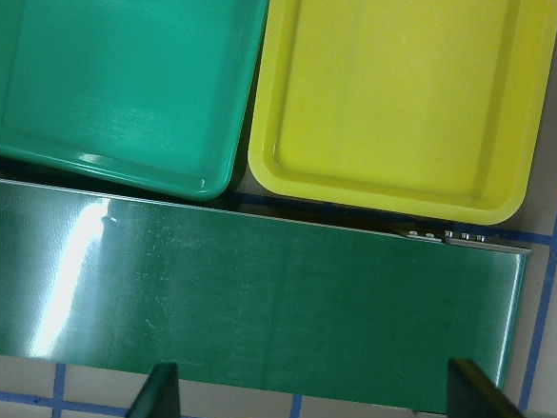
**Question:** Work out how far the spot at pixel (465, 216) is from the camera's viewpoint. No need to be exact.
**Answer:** 42 cm.

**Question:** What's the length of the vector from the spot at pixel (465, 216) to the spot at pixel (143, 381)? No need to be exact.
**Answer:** 36 cm.

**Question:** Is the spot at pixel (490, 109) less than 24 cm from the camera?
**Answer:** No.

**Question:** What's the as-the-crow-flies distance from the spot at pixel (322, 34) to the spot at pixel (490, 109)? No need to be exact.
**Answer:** 18 cm.

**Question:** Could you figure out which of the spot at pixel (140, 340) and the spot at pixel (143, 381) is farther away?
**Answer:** The spot at pixel (143, 381).

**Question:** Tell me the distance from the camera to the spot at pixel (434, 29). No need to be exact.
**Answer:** 43 cm.

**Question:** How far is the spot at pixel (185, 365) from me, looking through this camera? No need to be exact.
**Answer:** 38 cm.

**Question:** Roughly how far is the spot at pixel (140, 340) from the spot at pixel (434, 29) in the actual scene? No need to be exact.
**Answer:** 40 cm.

